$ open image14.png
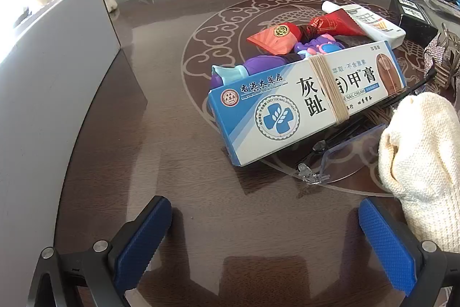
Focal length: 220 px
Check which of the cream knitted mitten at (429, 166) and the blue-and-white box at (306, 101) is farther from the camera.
The blue-and-white box

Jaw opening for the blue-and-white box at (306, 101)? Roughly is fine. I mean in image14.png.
About 41 millimetres

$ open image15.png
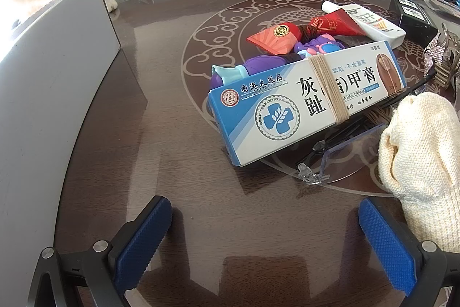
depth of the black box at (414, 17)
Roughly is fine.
About 207 millimetres

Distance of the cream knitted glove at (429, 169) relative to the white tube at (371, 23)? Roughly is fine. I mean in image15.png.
About 206 millimetres

